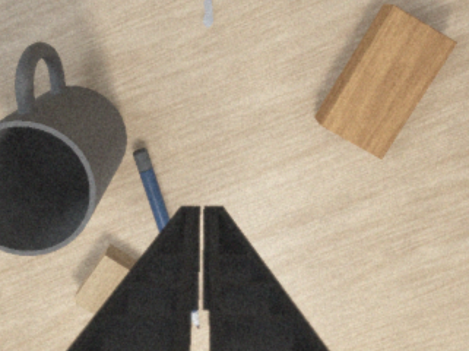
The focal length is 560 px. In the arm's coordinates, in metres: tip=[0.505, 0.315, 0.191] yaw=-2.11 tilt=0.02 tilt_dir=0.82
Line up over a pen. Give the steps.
Pen: at (154, 196)
Going straight down, the gripper lands at: (212, 79)
Gap right in the picture ≈ -0.041 m
Gap up in the picture ≈ -0.084 m
Picture right, in the arm's axes = (cos(yaw), sin(yaw)) = (cos(-2.11), sin(-2.11)) = (-0.513, -0.858)
Picture up, in the arm's axes = (-sin(yaw), cos(yaw)) = (0.858, -0.513)
Move = gap right × picture right + gap up × picture up = -0.041 × (-0.513, -0.858) + (-0.084) × (0.858, -0.513) = (-0.051, 0.078) m
New position = tip + move = (0.505, 0.315) + (-0.051, 0.078) = (0.454, 0.393) m
Length of the move = √((-0.051)² + 0.078²) = 0.093 m
Already lined up (within 0.02 m)? 0.093 ≥ 0.02, so no
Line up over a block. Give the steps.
Block: at (384, 79)
Going straight down, the gripper lands at: (212, 79)
Gap right in the picture ≈ 0.116 m
Gap up in the picture ≈ 0.005 m
Picture right, in the arm's axes = (cos(yaw), sin(yaw)) = (cos(-2.11), sin(-2.11)) = (-0.513, -0.858)
Picture up, in the arm's axes = (-sin(yaw), cos(yaw)) = (0.858, -0.513)
Move = gap right × picture right + gap up × picture up = 0.116 × (-0.513, -0.858) + 0.005 × (0.858, -0.513) = (-0.055, -0.102) m
New position = tip + move = (0.505, 0.315) + (-0.055, -0.102) = (0.450, 0.213) m
Length of the move = √((-0.055)² + (-0.102)²) = 0.116 m
Already lined up (within 0.02 m)? 0.116 ≥ 0.02, so no
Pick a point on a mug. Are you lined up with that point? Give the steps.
Mug: at (35, 168)
Going straight down, the gripper lands at: (212, 79)
Gap right in the picture ≈ -0.127 m
Gap up in the picture ≈ -0.066 m
Picture right, in the arm's axes = (cos(yaw), sin(yaw)) = (cos(-2.11), sin(-2.11)) = (-0.513, -0.858)
Picture up, in the arm's axes = (-sin(yaw), cos(yaw)) = (0.858, -0.513)
Move = gap right × picture right + gap up × picture up = -0.127 × (-0.513, -0.858) + (-0.066) × (0.858, -0.513) = (0.009, 0.143) m
New position = tip + move = (0.505, 0.315) + (0.009, 0.143) = (0.514, 0.458) m
Length of the move = √(0.009² + 0.143²) = 0.143 m
Lined up (within 0.02 m)? 0.143 ≥ 0.02, so no
